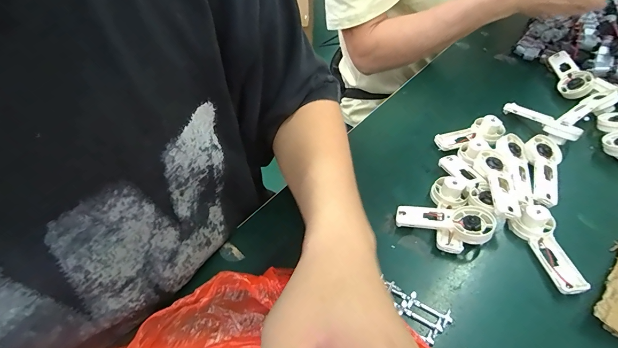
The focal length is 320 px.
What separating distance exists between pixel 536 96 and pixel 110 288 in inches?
23.72

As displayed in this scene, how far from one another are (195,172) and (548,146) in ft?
1.30

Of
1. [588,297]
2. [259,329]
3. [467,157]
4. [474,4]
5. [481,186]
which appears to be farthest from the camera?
[474,4]

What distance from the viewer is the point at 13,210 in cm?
17.1

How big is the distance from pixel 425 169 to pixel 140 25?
1.100 feet

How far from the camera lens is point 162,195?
0.816 feet

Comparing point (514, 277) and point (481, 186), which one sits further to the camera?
point (481, 186)

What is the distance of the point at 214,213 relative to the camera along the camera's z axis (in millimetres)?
316

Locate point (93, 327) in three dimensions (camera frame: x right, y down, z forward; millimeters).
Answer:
(-156, 111, 233)

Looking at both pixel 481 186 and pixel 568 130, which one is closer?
pixel 481 186

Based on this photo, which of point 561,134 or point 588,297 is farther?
point 561,134

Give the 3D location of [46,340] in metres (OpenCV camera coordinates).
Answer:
(-0.171, 0.108, 0.211)

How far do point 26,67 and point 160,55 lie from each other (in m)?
0.07

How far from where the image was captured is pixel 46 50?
0.15m

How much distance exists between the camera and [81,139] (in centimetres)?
18.0

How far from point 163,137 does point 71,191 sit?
0.06 m

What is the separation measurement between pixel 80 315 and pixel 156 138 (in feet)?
0.44

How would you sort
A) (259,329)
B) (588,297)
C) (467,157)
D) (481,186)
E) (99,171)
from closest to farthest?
(99,171)
(259,329)
(588,297)
(481,186)
(467,157)

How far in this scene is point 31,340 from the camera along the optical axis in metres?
0.20

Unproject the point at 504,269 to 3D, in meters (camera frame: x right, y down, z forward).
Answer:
(0.200, 0.098, 0.330)

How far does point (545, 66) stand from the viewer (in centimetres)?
52.2

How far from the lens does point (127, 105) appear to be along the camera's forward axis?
0.626ft

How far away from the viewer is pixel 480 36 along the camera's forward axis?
0.62 m
